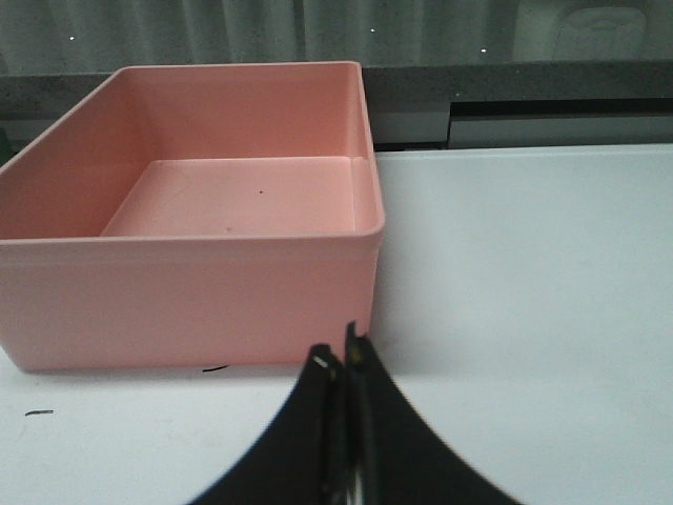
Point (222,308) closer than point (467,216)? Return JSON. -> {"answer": true}
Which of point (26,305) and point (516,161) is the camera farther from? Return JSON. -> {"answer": "point (516,161)"}
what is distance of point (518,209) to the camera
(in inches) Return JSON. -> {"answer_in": 19}
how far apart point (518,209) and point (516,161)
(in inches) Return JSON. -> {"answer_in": 4}
